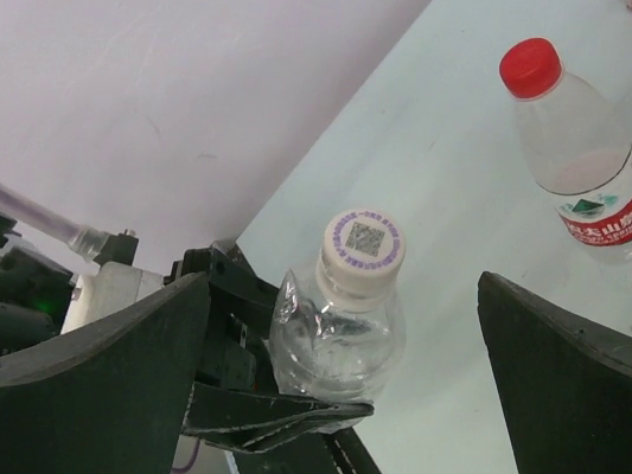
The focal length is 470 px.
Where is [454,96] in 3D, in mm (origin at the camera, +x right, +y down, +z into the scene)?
(194, -196, 632)

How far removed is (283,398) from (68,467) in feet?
0.60

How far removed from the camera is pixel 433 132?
2.057 feet

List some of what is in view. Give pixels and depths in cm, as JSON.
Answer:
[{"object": "labelled bottle", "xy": [583, 168], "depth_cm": 28.7}]

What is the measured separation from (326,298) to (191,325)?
6.2cm

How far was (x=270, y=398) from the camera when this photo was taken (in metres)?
0.25

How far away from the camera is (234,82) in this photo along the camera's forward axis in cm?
77.3

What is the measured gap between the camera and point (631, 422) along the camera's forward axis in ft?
0.22

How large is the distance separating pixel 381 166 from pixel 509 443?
0.41m

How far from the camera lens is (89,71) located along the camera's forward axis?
26.96 inches

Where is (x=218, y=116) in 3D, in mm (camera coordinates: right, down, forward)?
(-163, -203, 789)

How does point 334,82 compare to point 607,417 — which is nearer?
point 607,417

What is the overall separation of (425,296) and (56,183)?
58.7 cm

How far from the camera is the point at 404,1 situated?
831 mm

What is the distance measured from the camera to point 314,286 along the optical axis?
0.611 ft

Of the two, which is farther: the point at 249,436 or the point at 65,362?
the point at 249,436

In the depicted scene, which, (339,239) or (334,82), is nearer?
(339,239)

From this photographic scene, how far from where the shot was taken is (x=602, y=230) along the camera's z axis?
0.33 metres
